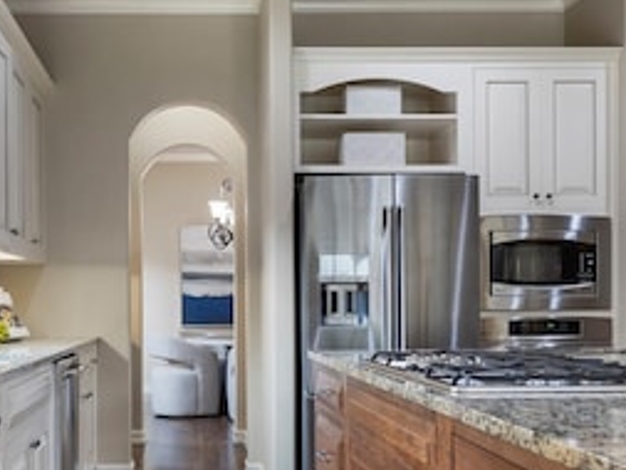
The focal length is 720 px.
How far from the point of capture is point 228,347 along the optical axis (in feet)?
23.5

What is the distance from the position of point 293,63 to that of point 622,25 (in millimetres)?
1864

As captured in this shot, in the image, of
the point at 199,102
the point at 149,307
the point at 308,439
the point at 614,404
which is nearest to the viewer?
the point at 614,404

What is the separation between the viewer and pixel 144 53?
182 inches

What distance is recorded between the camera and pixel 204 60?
4.67m

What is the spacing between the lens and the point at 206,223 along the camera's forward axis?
27.6 feet

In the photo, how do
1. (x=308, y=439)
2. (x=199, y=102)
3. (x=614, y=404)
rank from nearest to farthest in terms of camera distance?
(x=614, y=404) → (x=308, y=439) → (x=199, y=102)

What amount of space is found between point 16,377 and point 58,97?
265 centimetres

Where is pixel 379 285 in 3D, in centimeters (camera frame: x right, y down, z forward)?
(34, 29, 404)

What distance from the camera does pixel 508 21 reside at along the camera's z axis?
5046mm

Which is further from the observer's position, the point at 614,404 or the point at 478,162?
the point at 478,162

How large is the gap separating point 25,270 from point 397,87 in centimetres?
255

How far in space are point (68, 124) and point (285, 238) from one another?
5.47 feet

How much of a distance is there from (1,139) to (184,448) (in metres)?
2.99

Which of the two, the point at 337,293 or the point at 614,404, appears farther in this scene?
the point at 337,293

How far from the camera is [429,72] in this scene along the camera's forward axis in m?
4.43

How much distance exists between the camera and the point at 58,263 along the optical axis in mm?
4472

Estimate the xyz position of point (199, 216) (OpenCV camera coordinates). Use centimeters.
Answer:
(-137, -20, 844)

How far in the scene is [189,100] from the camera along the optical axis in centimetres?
464

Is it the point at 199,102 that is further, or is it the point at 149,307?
the point at 149,307

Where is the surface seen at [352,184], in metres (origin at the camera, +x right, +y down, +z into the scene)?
(0.19, -0.26, 4.06)

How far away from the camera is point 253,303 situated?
4864 mm

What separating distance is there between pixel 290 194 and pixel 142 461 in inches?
90.9
